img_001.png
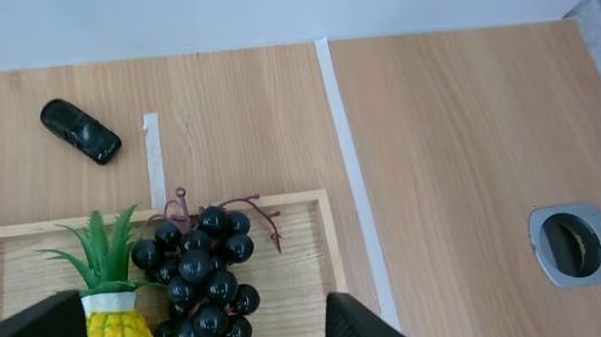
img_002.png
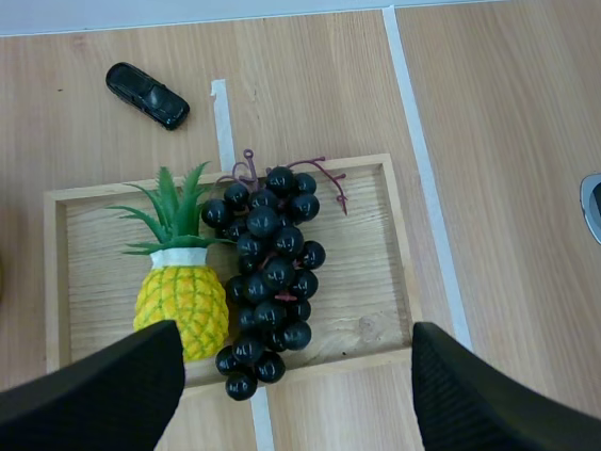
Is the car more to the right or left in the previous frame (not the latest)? left
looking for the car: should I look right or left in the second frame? left
